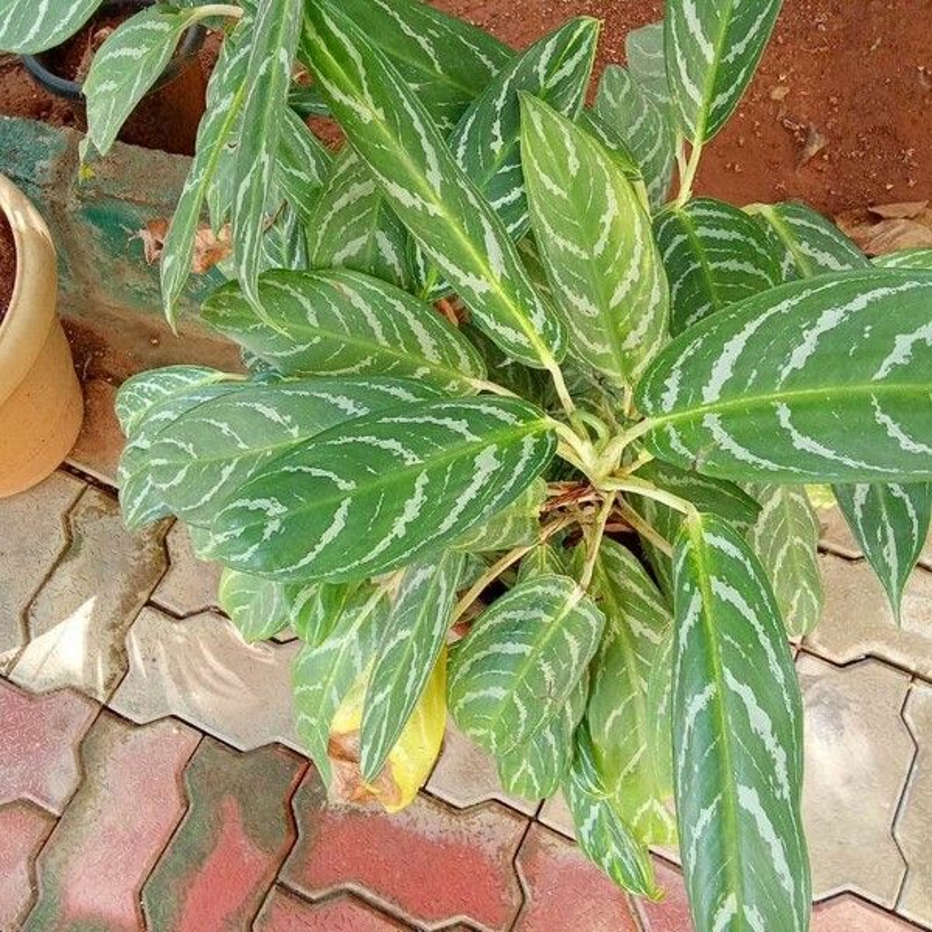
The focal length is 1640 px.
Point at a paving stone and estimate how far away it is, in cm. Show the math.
Location: (853, 777)
Edges: (850, 668), (856, 892)
Size in the image = √((856 - 850)² + (892 - 668)²) = 224 px
True size ≈ 20.8 cm
Distance from the camera = focal length · true size / size in the image = 1640 · 20.8 / 224 = 152.3 cm
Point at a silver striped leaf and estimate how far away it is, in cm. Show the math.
Location: (382, 488)
Edges: (212, 553), (550, 429)
Size in the image = √((550 - 212)² + (553 - 429)²) = 360 px
True size ≈ 19.6 cm
Distance from the camera = focal length · true size / size in the image = 1640 · 19.6 / 360 = 89.3 cm
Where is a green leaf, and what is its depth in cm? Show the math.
Location: (735, 740)
Edges: (710, 516), (754, 926)
Size in the image = √((754 - 710)² + (926 - 516)²) = 412 px
True size ≈ 22.3 cm
Distance from the camera = focal length · true size / size in the image = 1640 · 22.3 / 412 = 88.8 cm
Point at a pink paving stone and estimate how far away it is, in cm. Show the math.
Location: (112, 827)
Edges: (69, 929), (160, 723)
Size in the image = √((160 - 69)² + (929 - 723)²) = 225 px
True size ≈ 21.7 cm
Distance from the camera = focal length · true size / size in the image = 1640 · 21.7 / 225 = 158.2 cm
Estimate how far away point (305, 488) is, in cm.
88.1
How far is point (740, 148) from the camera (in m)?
1.762
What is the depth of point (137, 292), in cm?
167.1
